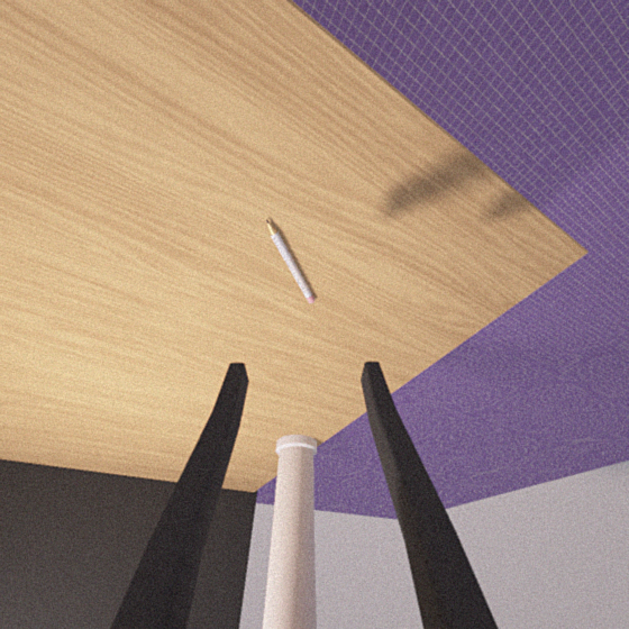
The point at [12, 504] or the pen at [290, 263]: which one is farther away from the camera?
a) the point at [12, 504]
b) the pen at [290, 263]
a
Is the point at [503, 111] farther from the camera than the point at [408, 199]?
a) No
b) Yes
b
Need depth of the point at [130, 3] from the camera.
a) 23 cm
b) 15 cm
b
